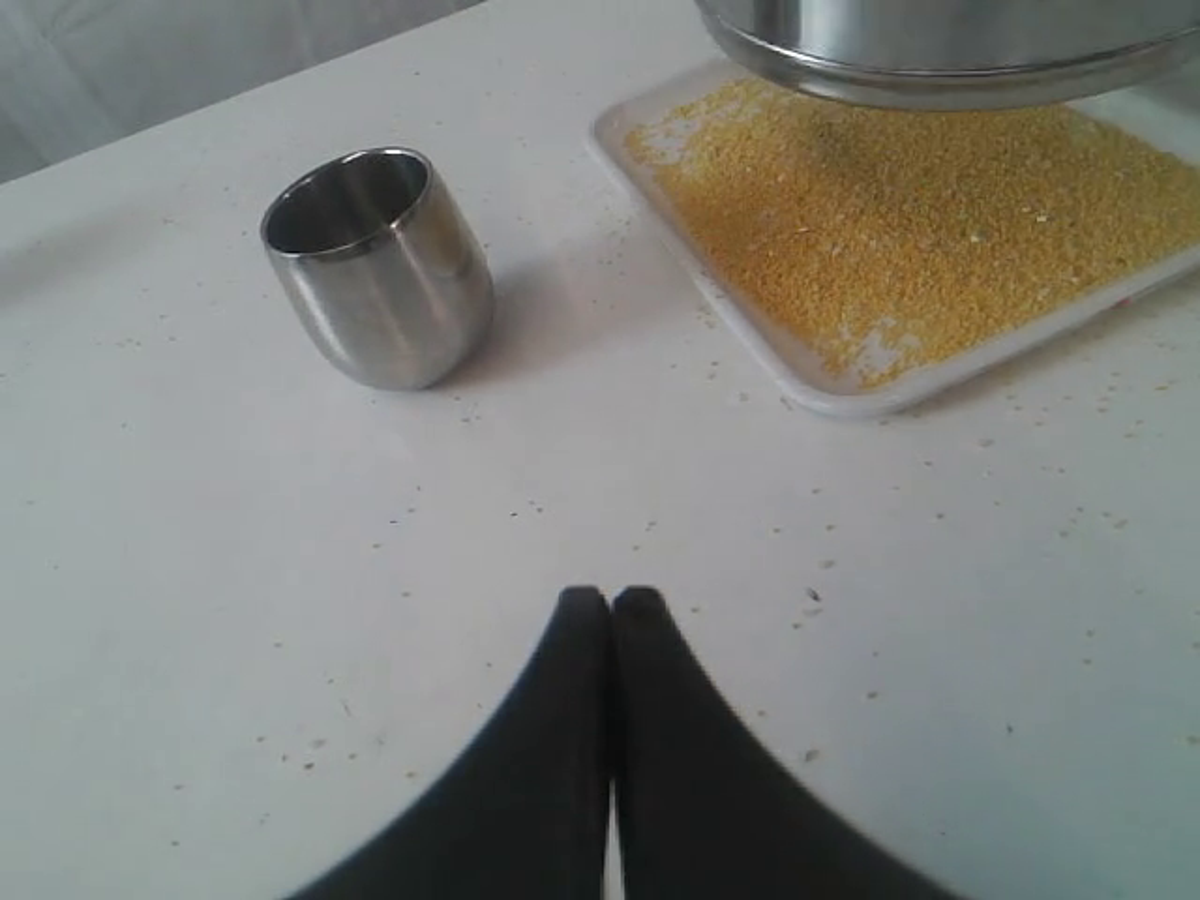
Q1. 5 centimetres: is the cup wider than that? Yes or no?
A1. yes

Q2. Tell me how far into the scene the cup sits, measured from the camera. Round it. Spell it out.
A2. thirty-two centimetres

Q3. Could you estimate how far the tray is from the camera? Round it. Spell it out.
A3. thirty-six centimetres

